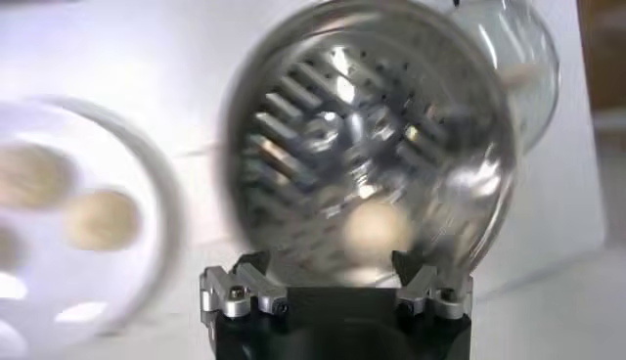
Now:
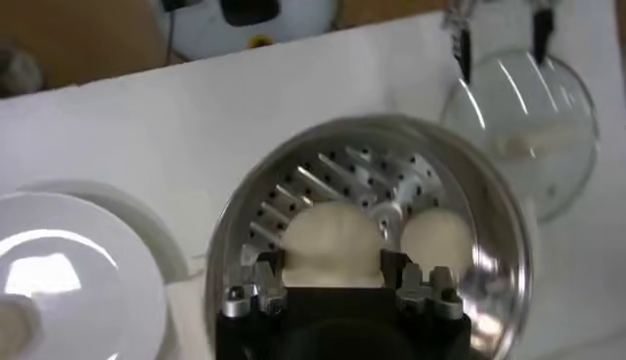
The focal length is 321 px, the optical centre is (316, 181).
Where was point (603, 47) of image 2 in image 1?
out of view
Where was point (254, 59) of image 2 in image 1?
out of view
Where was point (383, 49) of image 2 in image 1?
out of view
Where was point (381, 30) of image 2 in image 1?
out of view
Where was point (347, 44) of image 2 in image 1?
out of view
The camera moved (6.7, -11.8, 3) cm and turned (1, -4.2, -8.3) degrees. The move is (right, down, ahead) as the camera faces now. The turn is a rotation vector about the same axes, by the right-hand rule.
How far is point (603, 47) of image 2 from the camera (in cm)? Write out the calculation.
Same point in image 1: out of view, so can't triangulate
Estimated depth ≈ 53.3 cm
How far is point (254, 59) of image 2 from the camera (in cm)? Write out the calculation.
Same point in image 1: out of view, so can't triangulate
Estimated depth ≈ 46.1 cm
